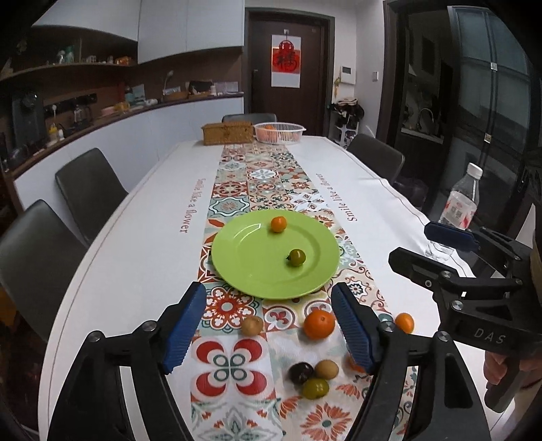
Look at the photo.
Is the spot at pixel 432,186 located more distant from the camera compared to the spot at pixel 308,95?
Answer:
No
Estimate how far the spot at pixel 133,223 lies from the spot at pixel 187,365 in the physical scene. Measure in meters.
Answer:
That's roughly 0.374 m.
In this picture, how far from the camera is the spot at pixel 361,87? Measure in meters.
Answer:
Close to 1.677 m.
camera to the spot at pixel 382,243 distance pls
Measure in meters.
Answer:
I'd estimate 0.393 m.
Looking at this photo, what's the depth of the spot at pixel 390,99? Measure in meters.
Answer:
The depth is 1.387 m.
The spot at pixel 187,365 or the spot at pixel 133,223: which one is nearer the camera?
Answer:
The spot at pixel 187,365 is closest.
